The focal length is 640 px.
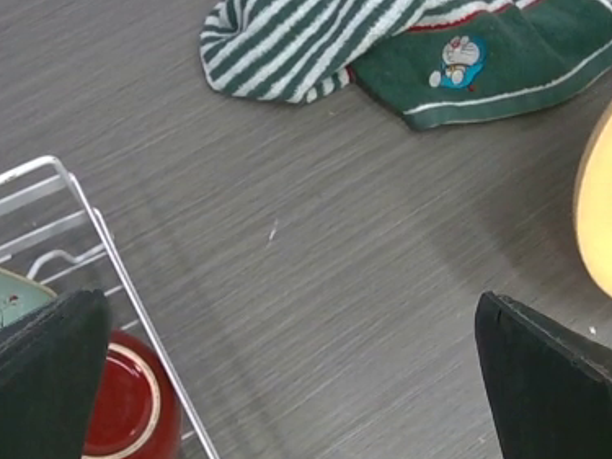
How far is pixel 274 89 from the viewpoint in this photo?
1.605ft

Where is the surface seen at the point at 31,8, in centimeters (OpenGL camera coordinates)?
(-23.3, 18.8, -54.0)

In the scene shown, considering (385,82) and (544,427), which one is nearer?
(544,427)

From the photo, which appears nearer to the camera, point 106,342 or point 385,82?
point 106,342

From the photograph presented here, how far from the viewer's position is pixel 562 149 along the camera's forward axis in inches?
19.93

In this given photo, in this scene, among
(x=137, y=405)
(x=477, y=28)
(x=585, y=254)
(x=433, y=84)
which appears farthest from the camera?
(x=433, y=84)

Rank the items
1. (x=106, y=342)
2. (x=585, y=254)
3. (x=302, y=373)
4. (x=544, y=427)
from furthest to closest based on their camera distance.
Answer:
(x=302, y=373) → (x=585, y=254) → (x=106, y=342) → (x=544, y=427)

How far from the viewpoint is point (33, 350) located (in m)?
0.107

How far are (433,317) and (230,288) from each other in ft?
0.478

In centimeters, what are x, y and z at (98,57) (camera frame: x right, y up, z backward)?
(-17.0, 14.1, -52.4)

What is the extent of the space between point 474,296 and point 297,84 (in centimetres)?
20.4

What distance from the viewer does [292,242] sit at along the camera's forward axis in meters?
0.473

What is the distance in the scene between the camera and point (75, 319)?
0.128m

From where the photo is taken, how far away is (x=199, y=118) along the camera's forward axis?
0.507 metres

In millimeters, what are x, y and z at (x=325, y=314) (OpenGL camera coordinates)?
(14, -60, -455)

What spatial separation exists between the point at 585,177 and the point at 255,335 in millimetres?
237

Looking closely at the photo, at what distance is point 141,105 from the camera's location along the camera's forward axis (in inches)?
20.07

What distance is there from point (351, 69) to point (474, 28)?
0.319ft

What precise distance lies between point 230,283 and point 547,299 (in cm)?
22.9

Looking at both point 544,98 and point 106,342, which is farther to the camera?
point 544,98

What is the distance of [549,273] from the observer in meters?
0.470

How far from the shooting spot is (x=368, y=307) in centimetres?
45.8

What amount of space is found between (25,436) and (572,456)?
0.087 metres
